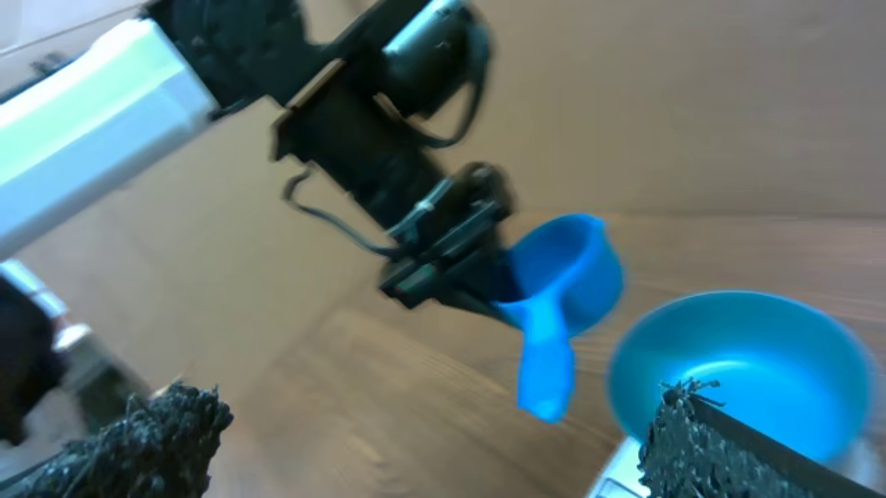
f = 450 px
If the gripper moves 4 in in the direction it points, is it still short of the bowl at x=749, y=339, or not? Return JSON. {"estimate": true}
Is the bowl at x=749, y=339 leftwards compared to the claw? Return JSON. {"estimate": false}
